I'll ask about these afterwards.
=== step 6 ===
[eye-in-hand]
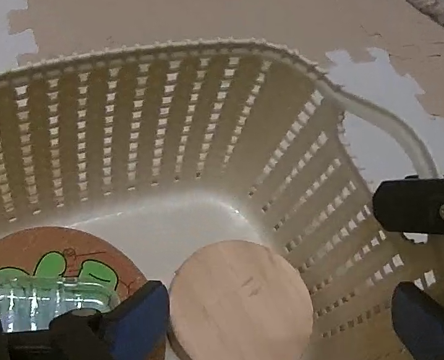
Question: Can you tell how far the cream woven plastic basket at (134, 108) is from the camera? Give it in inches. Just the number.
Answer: 7.1

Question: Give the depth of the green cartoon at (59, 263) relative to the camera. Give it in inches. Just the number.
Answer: 7.6

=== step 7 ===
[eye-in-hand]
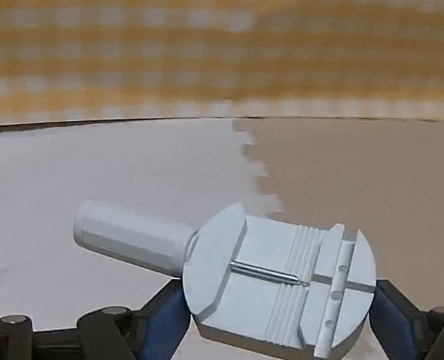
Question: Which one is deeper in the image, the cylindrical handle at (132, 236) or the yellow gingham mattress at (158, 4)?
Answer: yellow gingham mattress

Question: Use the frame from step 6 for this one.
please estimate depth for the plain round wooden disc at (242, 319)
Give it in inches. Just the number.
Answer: 7.7

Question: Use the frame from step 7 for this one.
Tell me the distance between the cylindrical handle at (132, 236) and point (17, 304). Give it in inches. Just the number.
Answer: 7.7

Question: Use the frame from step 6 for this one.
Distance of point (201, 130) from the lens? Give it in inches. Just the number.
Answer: 8.1

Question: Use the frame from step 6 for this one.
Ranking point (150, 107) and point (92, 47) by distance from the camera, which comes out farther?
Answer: point (92, 47)

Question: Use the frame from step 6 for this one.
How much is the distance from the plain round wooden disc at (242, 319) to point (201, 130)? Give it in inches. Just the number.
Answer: 3.4

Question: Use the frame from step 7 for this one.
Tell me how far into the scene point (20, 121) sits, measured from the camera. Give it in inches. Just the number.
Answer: 17.3

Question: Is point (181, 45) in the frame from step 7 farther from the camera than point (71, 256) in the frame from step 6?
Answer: Yes

